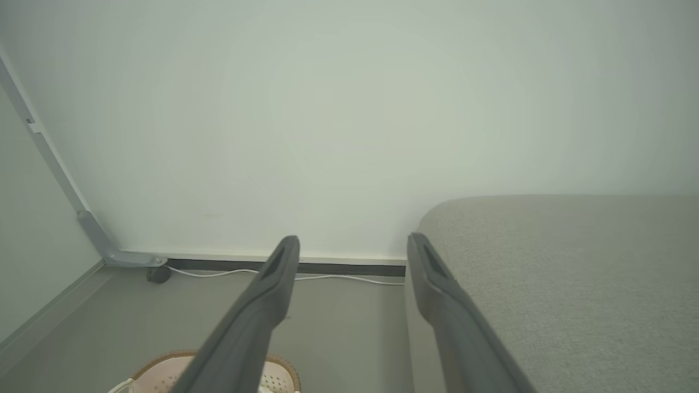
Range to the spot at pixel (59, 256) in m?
0.71 m
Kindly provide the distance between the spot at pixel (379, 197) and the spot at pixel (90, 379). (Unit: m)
0.77 m
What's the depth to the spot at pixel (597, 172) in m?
0.58 m
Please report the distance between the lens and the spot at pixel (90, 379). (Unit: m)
0.58 m
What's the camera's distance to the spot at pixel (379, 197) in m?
0.68 m
